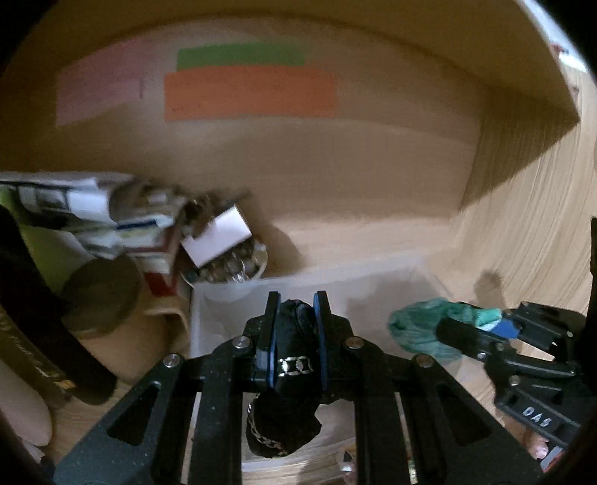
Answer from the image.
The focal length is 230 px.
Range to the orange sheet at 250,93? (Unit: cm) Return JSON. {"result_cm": 21.4}
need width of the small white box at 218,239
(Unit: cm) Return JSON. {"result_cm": 3.4}
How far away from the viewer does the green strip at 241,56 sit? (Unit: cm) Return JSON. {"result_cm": 18.4}
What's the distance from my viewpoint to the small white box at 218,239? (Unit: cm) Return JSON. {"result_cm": 22.6}
